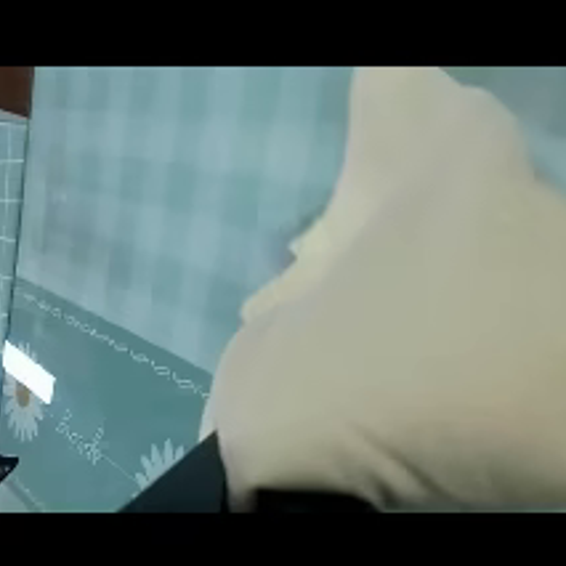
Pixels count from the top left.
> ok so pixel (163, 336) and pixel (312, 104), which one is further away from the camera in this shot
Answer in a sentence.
Pixel (163, 336), it's more distant.
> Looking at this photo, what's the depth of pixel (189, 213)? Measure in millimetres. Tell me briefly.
527 mm.
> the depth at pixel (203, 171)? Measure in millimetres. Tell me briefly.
About 515 mm from the camera.
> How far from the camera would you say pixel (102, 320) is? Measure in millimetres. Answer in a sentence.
I'd estimate 625 mm.
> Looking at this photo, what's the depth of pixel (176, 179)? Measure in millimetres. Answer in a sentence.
I'd say 540 mm.
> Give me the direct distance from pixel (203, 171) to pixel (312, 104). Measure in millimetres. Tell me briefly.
Approximately 125 mm.
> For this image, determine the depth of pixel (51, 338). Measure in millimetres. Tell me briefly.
700 mm from the camera.
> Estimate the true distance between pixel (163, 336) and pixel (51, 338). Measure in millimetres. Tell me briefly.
approx 221 mm
